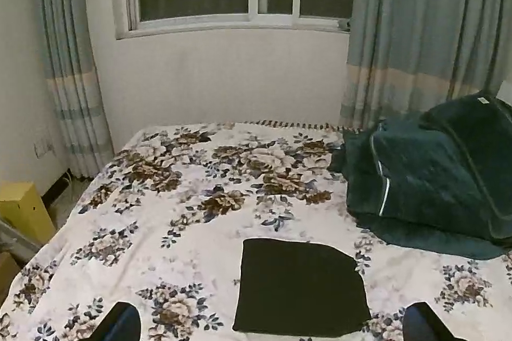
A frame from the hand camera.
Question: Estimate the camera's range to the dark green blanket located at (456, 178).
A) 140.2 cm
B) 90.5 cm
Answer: B)

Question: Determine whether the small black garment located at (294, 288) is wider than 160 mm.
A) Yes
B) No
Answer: A)

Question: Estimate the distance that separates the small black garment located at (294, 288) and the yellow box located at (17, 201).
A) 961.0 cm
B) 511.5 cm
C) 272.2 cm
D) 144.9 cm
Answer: D)

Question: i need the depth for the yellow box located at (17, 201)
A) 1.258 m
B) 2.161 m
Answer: A)

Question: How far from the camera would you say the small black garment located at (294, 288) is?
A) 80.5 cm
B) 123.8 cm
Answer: A)

